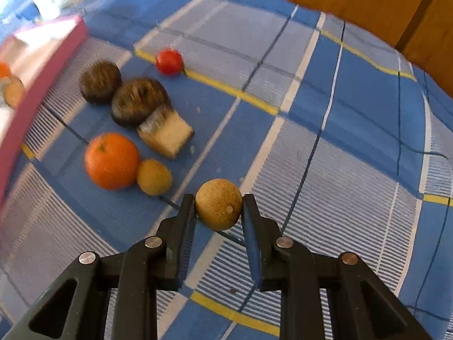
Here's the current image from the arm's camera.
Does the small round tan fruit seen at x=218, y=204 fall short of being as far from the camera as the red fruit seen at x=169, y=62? yes
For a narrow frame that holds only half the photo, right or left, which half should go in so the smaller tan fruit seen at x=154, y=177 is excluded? right
